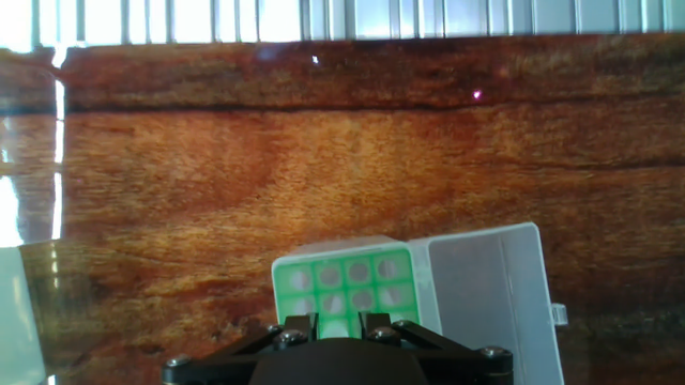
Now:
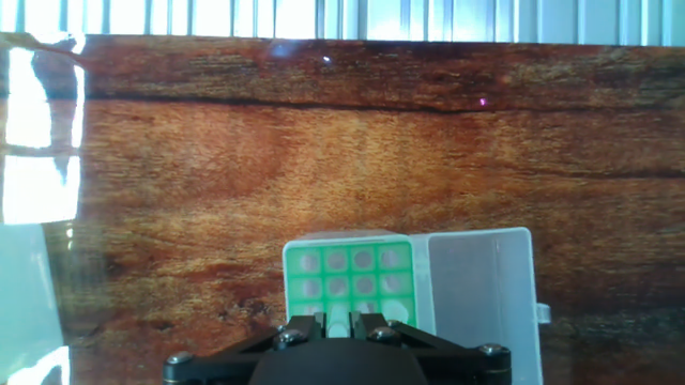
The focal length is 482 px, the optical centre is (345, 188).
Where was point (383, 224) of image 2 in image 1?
[382, 229]
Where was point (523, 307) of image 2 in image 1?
[538, 308]
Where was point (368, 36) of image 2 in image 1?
[357, 35]
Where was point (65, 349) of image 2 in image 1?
[51, 378]
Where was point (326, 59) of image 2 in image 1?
[314, 60]
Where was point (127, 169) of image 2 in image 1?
[108, 184]
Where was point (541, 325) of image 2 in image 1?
[557, 327]
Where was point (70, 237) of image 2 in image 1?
[51, 260]
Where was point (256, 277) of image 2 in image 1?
[250, 293]
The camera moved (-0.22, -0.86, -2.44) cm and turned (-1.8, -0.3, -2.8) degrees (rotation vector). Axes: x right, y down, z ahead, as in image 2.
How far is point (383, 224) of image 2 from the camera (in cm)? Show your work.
Match in image 1: (382, 229)
Lens distortion: small
With the camera's turn undone = (382, 229) rotated by (1.8, 0.3, 2.8) degrees = (383, 216)
Shift in y = 216 − 224 = -8 px, too small to triangulate
Estimated depth ≈ 45.1 cm
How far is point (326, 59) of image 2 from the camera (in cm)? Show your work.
Match in image 1: (314, 60)
Lens distortion: small
With the camera's turn undone = (314, 60) rotated by (1.8, 0.3, 2.8) degrees = (323, 42)
Shift in y = 42 − 59 = -17 px
Pixels from centre = 42 − 188 = -146 px
Depth = (focal length × move down − pixels from centre × move ahead) ÷ shift = (482 × (-0.86) − (-146) × (-2.44)) ÷ (-17) = (-414.52 − 356.24) ÷ (-17) = -770.76 ÷ (-17) = 45.3 cm
